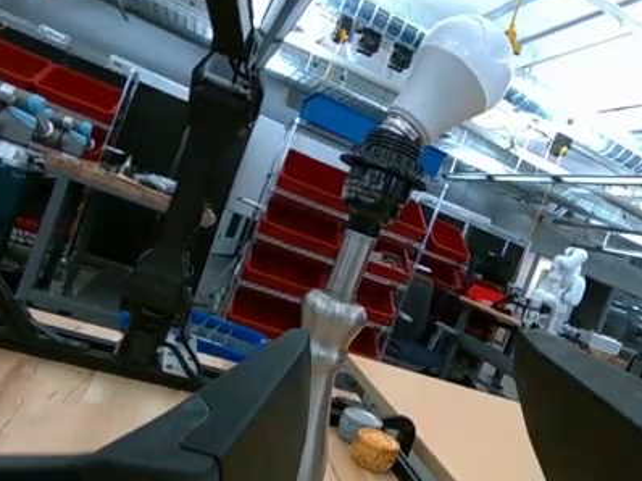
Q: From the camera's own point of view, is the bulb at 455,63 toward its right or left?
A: right
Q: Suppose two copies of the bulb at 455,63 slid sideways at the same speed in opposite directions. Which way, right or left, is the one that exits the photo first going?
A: right
